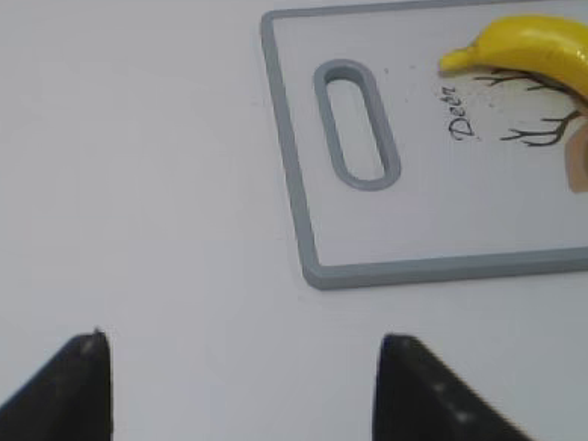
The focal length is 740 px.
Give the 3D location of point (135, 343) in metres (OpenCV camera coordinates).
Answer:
(-0.079, 0.062, 0.368)

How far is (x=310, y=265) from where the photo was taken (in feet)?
1.300

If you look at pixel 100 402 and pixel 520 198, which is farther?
pixel 520 198

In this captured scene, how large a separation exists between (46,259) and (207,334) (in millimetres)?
100

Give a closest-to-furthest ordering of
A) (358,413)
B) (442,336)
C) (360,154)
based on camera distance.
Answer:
(358,413) → (442,336) → (360,154)

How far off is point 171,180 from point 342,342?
139mm

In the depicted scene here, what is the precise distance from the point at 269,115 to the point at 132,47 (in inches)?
4.49

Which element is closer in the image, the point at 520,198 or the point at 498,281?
the point at 498,281

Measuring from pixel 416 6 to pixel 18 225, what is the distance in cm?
31.4

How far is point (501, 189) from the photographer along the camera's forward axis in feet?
1.430

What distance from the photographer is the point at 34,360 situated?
359 millimetres

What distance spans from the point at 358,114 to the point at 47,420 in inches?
15.72

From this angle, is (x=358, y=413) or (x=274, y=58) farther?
(x=274, y=58)

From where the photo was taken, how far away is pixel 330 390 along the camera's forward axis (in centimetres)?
36.1

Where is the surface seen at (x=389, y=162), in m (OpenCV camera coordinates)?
(0.056, -0.034, 0.441)

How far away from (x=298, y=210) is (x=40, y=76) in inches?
7.94

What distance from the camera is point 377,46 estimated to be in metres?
0.506

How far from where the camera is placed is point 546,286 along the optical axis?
1.328 feet

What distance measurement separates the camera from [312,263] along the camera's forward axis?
0.397 m

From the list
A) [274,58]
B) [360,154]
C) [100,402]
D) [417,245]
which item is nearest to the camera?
[100,402]

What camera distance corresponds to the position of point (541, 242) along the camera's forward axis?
1.365 ft

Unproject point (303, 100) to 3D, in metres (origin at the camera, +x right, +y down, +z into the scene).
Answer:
(0.006, -0.077, 0.472)

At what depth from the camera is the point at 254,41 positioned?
509mm
